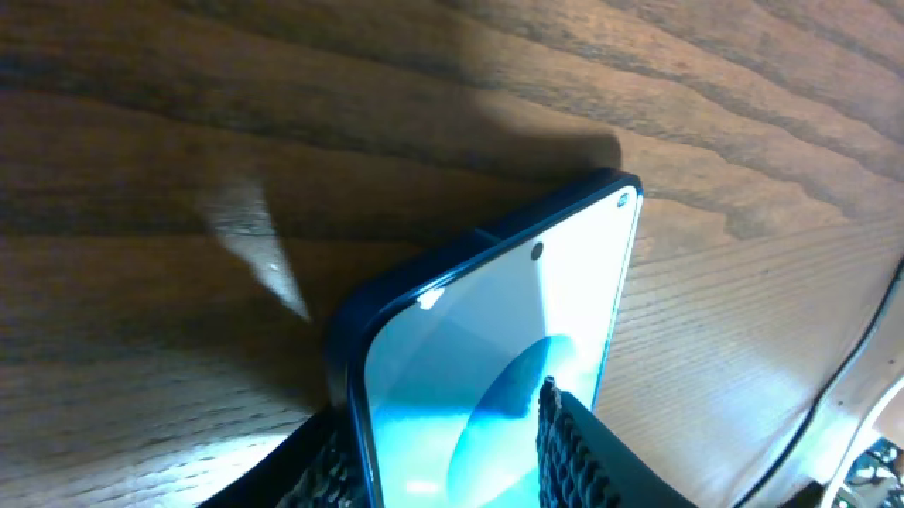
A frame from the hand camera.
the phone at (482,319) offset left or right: right by 0.6 cm
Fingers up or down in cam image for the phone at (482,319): up
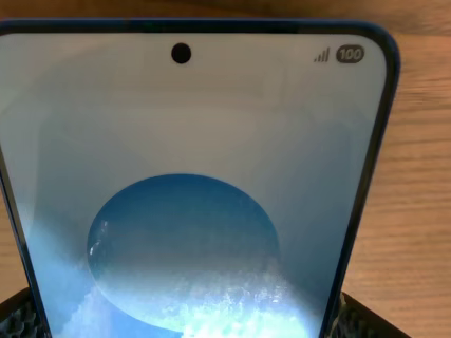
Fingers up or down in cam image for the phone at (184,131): up
